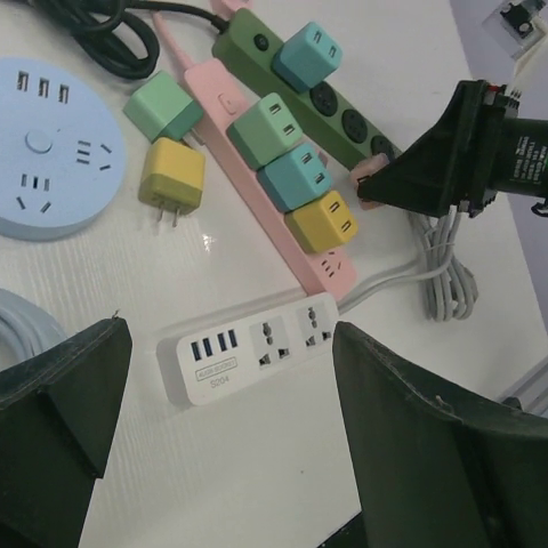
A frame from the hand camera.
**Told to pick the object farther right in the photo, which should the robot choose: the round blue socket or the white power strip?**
The white power strip

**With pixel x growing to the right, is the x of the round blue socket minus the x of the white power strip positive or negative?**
Negative

